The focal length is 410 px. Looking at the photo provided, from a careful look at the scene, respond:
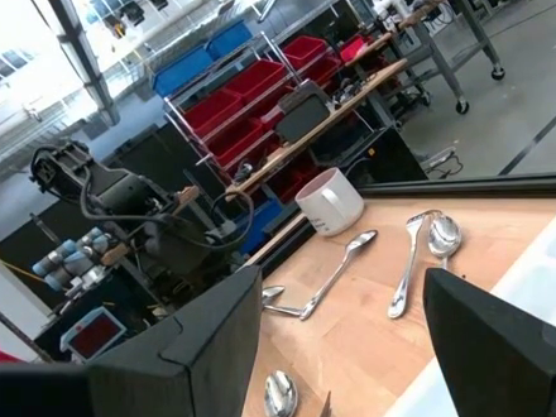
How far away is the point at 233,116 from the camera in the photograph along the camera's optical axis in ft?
12.126

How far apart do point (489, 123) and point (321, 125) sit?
1296 mm

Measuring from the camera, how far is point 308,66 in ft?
12.570

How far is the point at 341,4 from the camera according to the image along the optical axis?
4442 mm

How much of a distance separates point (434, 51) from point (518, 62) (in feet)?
3.379

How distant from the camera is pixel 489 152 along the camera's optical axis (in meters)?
2.639

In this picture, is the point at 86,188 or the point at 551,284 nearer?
the point at 551,284

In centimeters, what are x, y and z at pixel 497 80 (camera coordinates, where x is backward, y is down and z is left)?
(-379.5, -123.7, -211.3)

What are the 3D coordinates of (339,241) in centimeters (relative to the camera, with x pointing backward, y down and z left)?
(-67.6, 5.6, -10.3)

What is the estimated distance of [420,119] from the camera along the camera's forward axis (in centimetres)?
448.2

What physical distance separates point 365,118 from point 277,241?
9.987 feet

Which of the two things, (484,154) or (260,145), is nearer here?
(484,154)

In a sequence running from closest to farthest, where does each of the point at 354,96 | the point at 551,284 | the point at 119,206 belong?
the point at 551,284, the point at 119,206, the point at 354,96

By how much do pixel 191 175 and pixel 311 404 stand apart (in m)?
3.695

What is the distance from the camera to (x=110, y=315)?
267.3 centimetres

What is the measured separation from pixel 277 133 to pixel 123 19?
2.001 meters

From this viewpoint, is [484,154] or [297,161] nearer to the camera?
[484,154]

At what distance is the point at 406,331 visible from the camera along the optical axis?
381 mm

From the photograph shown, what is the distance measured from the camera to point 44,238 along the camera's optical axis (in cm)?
385.7

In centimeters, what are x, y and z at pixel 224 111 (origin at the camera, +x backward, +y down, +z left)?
(-372.3, -86.6, 47.5)

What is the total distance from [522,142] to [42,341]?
3.208 metres

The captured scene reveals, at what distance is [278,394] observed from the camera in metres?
0.406

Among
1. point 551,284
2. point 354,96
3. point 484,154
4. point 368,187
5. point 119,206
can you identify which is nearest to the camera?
point 551,284
